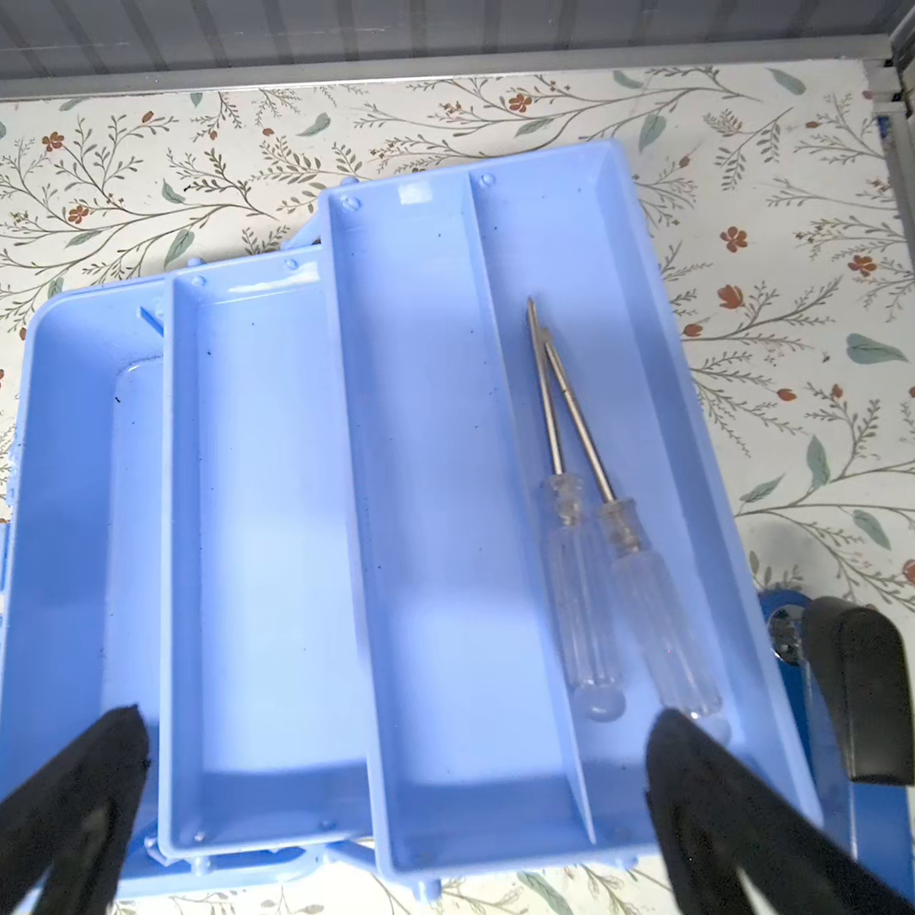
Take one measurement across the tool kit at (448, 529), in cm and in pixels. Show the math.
Physical span ≈ 30.7 cm
Opposite edges: (5, 608), (720, 482)
Apparent span = √((720 - 5)² + (608 - 482)²) = 726 px
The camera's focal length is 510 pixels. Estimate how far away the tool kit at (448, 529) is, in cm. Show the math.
Depth = focal length × physical span / apparent span = 510 × 30.7 / 726 = 21.6 cm
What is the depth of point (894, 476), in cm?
28.1
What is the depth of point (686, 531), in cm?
18.3
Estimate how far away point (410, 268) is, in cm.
22.3
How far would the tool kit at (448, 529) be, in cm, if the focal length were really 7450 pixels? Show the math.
Depth = focal length × physical span / apparent span = 7450 × 30.7 / 726 = 315.0 cm
